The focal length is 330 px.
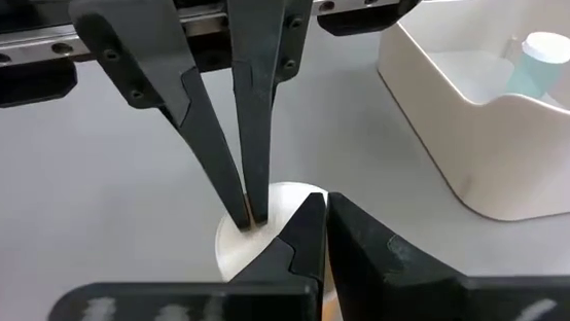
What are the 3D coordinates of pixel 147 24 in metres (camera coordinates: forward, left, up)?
(0.089, 0.036, 0.036)

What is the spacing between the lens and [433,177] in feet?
0.571

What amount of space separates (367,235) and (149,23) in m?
0.077

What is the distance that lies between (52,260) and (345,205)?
0.139m

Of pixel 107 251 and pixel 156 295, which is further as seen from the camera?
pixel 107 251

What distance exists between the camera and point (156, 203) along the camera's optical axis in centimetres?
17.2

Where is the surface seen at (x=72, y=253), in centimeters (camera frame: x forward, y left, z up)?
(15.5, 9.7, -4.2)

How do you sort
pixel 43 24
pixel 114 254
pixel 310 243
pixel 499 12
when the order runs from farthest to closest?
pixel 499 12
pixel 114 254
pixel 43 24
pixel 310 243

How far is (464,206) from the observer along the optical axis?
0.533ft

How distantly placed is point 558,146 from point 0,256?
9.74 inches

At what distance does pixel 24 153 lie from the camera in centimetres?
19.6

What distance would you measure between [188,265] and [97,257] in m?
0.042

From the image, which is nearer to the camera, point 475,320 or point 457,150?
point 475,320

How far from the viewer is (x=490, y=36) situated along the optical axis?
286 millimetres

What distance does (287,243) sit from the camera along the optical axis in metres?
0.071

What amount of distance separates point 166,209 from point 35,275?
0.195ft

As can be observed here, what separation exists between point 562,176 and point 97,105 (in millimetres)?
265

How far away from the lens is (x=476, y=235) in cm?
15.1

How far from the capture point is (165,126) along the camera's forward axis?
0.209 metres

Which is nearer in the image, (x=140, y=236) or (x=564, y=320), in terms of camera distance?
(x=564, y=320)

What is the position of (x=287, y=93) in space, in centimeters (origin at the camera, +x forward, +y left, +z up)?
(23.3, -0.2, 4.7)

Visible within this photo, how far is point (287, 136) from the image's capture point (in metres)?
0.204

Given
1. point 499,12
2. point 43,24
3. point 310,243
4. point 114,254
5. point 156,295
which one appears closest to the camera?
point 156,295
